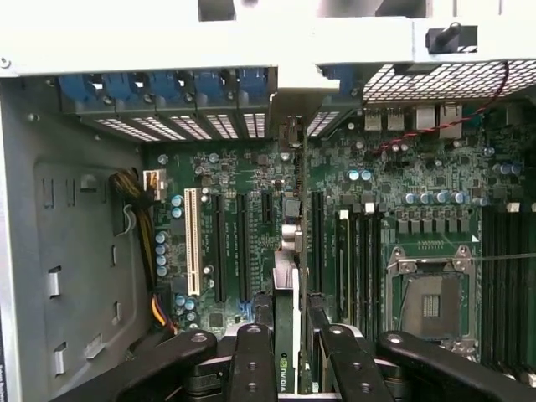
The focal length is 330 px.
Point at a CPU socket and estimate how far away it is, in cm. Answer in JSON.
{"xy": [431, 306], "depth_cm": 28.1}
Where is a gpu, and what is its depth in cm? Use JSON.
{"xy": [285, 331], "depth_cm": 13.3}
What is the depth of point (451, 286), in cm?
27.7
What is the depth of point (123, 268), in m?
0.24
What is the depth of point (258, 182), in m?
0.28
